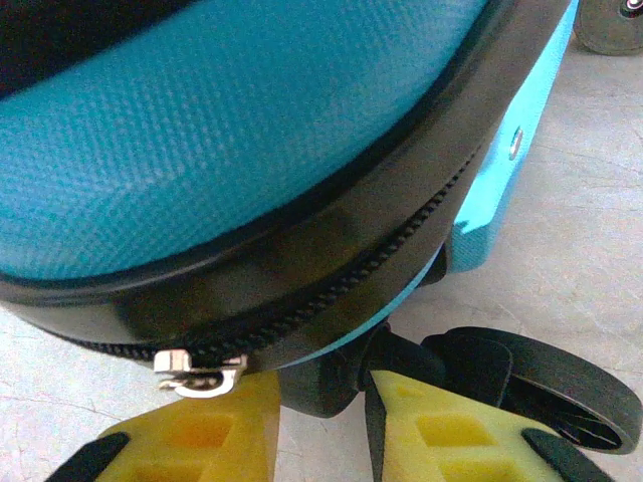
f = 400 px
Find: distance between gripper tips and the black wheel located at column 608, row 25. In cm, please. Around 27.3 centimetres.
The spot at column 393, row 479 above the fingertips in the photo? No.
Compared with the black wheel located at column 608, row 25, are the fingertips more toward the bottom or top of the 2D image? Bottom.
